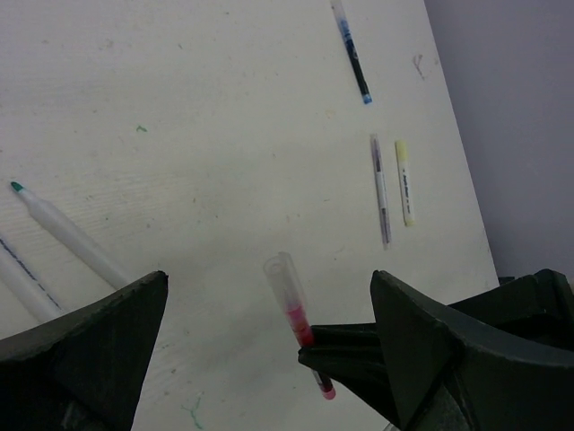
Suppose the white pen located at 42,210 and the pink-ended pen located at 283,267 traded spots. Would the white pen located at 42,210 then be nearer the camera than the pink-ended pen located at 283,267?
no

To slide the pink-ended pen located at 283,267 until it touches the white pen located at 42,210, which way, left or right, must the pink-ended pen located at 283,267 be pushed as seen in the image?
left

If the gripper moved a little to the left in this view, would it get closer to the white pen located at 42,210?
yes

